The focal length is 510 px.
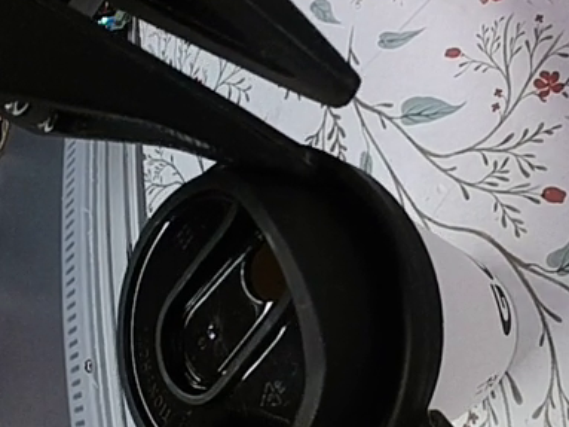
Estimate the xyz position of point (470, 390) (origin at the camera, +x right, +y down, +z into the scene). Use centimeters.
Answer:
(5.0, 4.9, 12.7)

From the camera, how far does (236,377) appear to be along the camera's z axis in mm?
98

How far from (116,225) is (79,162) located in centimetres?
11.2

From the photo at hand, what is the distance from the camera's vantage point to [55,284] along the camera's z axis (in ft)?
1.43

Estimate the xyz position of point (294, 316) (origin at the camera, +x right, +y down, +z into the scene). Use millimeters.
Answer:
(2, 19, 95)

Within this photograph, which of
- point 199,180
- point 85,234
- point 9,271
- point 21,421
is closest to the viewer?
point 199,180

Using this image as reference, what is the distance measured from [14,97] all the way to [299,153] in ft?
0.18

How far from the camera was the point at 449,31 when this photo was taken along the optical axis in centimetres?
21.9

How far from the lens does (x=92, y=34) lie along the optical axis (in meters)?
0.08

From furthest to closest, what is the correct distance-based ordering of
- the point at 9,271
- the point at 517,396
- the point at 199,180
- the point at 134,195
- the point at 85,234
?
the point at 9,271 → the point at 85,234 → the point at 134,195 → the point at 517,396 → the point at 199,180

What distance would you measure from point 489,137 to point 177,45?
0.892 feet

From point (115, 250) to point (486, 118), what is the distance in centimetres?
28.5

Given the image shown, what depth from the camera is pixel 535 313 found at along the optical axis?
17.0 cm

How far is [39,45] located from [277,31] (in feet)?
0.15

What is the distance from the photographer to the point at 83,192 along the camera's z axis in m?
0.43

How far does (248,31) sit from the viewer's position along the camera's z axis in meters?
0.10

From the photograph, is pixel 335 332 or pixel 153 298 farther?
pixel 153 298

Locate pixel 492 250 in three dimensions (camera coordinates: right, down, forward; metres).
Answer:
(0.081, 0.015, 0.187)

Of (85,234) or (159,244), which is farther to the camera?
(85,234)

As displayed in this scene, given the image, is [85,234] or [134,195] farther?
[85,234]

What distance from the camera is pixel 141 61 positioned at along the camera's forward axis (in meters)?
0.08

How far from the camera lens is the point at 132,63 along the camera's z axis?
82 mm

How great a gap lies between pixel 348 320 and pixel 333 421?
1.8 cm
